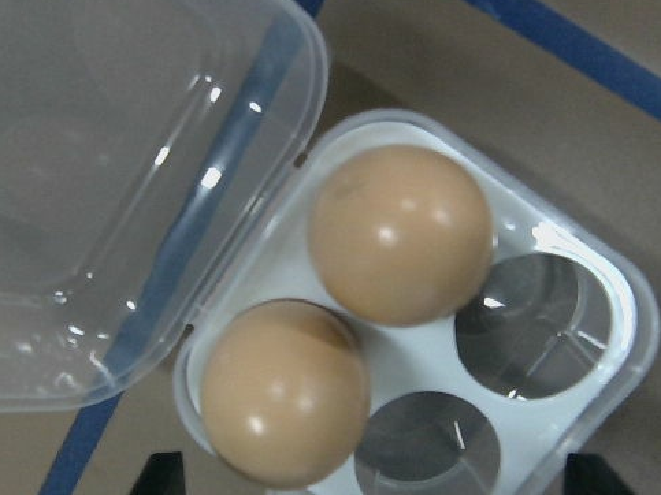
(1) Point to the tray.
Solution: (612, 349)
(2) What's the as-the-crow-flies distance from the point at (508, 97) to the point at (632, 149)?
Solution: 4.0 cm
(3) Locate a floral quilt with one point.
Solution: not in view
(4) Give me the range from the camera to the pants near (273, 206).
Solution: not in this picture
